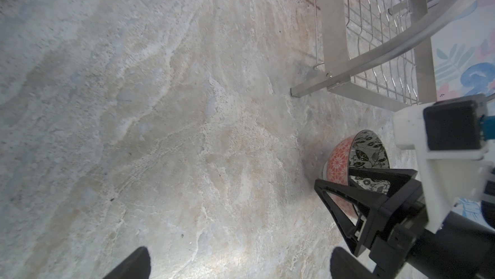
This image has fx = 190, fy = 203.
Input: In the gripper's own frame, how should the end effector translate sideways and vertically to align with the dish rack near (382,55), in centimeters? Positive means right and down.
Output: 13.0, -8.1
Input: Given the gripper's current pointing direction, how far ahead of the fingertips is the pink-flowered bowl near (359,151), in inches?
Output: 7.8
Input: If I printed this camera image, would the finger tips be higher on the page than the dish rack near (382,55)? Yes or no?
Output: No.
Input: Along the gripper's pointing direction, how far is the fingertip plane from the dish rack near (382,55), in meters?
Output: 0.126
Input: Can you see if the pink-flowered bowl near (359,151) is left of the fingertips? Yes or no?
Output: No.
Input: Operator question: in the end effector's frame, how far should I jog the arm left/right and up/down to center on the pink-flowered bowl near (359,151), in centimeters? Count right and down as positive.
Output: 18.6, 4.9
